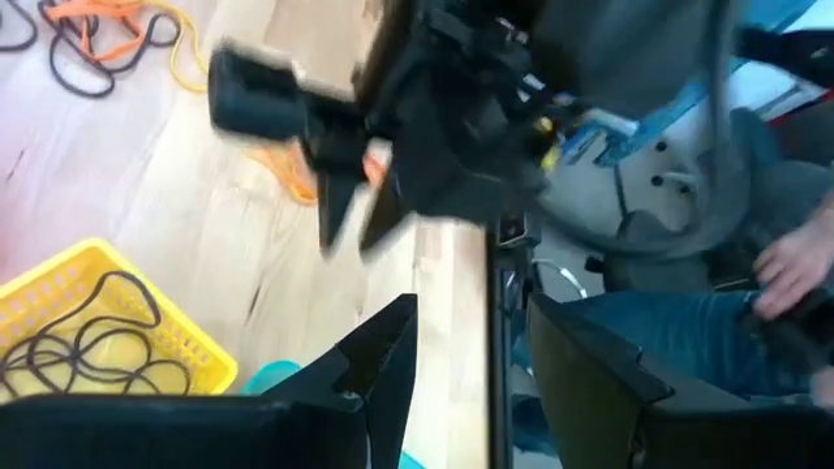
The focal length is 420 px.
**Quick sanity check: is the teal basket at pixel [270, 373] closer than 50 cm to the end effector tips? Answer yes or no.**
Yes.

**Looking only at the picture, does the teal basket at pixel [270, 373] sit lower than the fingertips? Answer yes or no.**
Yes.

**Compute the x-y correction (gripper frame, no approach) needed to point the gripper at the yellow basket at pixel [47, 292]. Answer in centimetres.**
Left by 21.4 cm and down by 5.0 cm.

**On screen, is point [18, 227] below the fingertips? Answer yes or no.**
No.

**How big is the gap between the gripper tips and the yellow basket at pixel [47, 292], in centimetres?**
About 24.5 cm.

